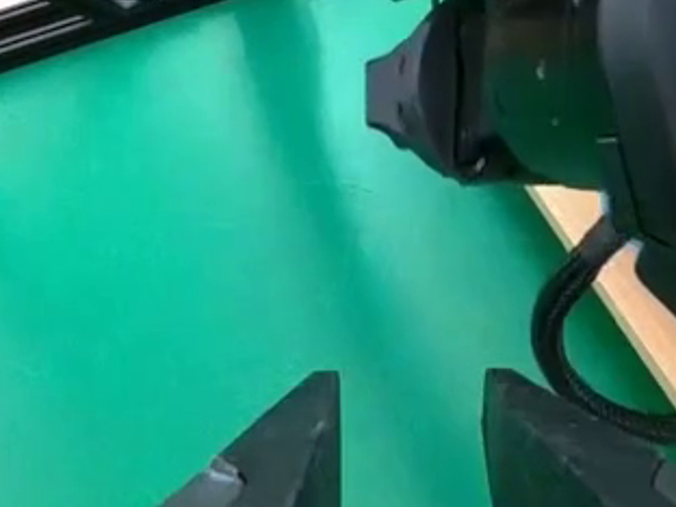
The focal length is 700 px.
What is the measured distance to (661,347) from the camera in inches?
13.88

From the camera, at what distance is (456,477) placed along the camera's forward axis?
371 mm

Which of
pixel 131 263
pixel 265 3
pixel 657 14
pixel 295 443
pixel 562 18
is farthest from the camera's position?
pixel 265 3

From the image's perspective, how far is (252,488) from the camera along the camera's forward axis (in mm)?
69

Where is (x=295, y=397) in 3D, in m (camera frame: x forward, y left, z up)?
(0.094, 0.006, -0.019)

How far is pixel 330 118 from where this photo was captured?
56.2cm

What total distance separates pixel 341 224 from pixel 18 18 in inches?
17.30

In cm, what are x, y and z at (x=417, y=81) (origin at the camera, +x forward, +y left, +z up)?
(20.9, -2.3, 5.0)

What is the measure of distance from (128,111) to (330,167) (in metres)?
0.198

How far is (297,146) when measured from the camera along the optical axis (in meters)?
0.546

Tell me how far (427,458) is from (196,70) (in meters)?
0.407

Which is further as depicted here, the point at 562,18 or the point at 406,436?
the point at 406,436

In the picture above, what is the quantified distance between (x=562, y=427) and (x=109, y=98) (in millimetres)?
606

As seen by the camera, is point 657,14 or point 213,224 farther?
point 213,224

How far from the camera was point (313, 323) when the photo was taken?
1.456 ft

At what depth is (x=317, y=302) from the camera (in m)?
0.454

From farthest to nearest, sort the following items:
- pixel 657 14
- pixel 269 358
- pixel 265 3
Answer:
pixel 265 3 > pixel 269 358 > pixel 657 14

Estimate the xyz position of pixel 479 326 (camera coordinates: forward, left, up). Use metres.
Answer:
(0.425, -0.085, -0.044)

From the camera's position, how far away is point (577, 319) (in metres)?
0.417

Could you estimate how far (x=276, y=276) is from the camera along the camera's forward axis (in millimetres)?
471

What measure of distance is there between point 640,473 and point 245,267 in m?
0.419

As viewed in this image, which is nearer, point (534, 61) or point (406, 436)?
point (534, 61)

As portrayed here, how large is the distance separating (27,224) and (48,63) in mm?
208
